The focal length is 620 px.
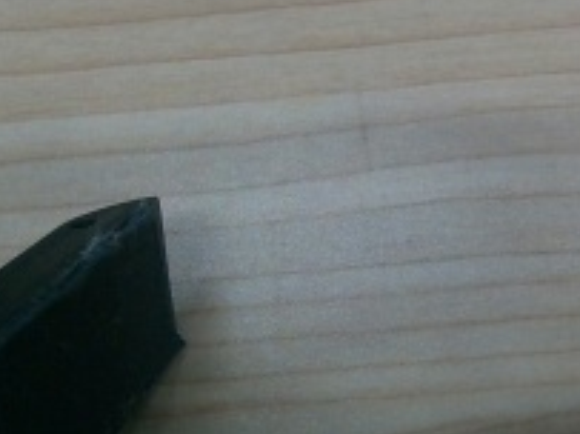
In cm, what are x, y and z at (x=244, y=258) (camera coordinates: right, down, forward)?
(-0.7, 0.7, 10.8)

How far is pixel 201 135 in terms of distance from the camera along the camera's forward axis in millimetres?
119

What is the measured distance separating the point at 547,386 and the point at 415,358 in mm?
21

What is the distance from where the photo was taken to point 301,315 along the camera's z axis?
0.334ft

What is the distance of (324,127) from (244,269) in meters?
0.030

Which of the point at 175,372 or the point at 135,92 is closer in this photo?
the point at 175,372

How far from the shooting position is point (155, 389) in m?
0.101

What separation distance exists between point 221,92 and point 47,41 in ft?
0.126

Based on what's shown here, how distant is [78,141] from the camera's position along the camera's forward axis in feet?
0.402

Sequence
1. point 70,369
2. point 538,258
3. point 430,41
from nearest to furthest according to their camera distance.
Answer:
point 70,369, point 538,258, point 430,41

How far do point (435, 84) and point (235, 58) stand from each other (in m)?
0.039

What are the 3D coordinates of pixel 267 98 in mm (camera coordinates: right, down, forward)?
(-4, -22, 120)

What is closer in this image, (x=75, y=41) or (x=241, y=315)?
(x=241, y=315)

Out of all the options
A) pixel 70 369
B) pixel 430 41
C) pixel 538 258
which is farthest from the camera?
pixel 430 41

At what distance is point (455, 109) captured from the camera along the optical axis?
112mm

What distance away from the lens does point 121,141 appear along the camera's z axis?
0.121 metres

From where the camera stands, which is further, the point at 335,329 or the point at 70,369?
the point at 335,329

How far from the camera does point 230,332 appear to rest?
0.103 m

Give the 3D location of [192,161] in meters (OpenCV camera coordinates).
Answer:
(-0.017, -0.010, 0.117)

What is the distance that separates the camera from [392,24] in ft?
0.402

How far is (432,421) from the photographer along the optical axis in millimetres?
91

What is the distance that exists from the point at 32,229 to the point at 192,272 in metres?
0.030
